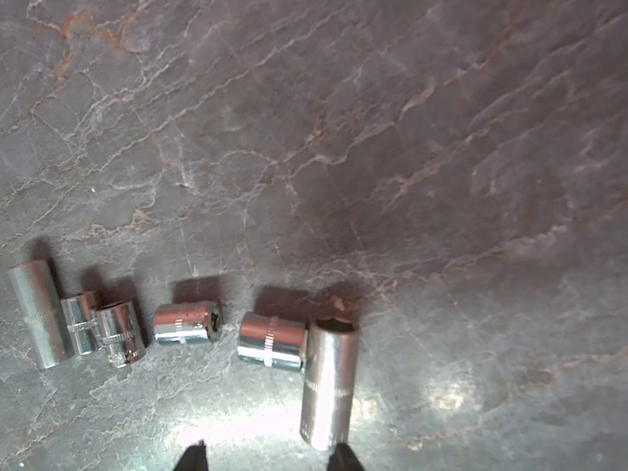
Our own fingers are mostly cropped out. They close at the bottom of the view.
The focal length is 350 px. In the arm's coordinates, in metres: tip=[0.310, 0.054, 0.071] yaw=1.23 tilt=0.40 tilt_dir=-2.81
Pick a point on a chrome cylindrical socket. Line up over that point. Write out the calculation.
Chrome cylindrical socket: at (333, 337)
Spot straight below the gripper: (297, 382)
Error right in the picture ≈ 0.015 m
Error up in the picture ≈ 0.021 m
Picture right, in the arm's axes = (cos(yaw), sin(yaw)) = (cos(1.23), sin(1.23)) = (0.334, 0.942)
Picture up, in the arm's axes = (-sin(yaw), cos(yaw)) = (-0.942, 0.334)
Move = error right × picture right + error up × picture up = 0.015 × (0.334, 0.942) + 0.021 × (-0.942, 0.334) = (-0.015, 0.021) m
New position = tip + move = (0.310, 0.054) + (-0.015, 0.021) = (0.295, 0.075) m
Length of the move = √((-0.015)² + 0.021²) = 0.026 m
Lined up before moving (within 0.02 m)? 0.026 ≥ 0.02, so no
